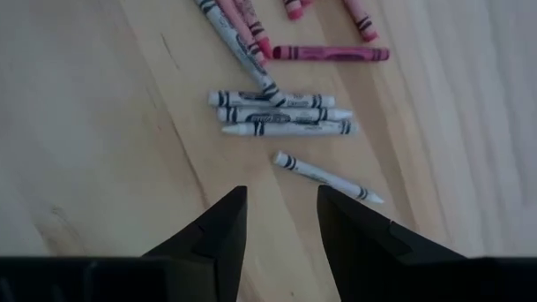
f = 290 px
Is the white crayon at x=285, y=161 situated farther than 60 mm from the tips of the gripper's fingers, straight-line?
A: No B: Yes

B

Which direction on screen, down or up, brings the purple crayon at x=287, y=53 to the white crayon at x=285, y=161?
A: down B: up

A

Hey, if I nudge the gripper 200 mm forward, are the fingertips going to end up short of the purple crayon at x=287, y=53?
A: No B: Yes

A

